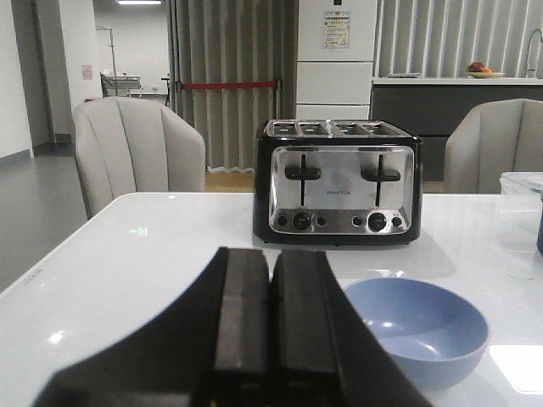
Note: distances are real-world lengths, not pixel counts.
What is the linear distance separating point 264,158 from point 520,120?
144.8cm

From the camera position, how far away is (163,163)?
163.5 cm

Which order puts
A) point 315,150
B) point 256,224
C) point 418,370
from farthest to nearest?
1. point 256,224
2. point 315,150
3. point 418,370

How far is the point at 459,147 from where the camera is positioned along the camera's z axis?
5.404ft

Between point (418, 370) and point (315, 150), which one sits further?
point (315, 150)

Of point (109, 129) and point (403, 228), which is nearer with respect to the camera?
point (403, 228)

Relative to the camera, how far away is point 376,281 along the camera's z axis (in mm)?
445

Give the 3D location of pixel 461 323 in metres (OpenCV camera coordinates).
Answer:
(0.181, 0.133, 0.401)

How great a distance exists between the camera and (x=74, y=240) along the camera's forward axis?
682 mm

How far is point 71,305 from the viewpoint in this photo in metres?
0.497

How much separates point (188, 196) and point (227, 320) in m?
0.850

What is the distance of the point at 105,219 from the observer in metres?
0.778

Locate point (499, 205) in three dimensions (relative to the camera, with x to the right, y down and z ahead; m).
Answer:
(0.469, 0.043, 0.867)

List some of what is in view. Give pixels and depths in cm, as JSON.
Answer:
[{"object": "blue bowl", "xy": [417, 326], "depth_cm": 43.2}]

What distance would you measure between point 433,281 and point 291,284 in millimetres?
518

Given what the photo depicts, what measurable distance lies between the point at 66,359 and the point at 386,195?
1.519 feet

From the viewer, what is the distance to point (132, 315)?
0.476 metres

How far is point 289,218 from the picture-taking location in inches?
25.20
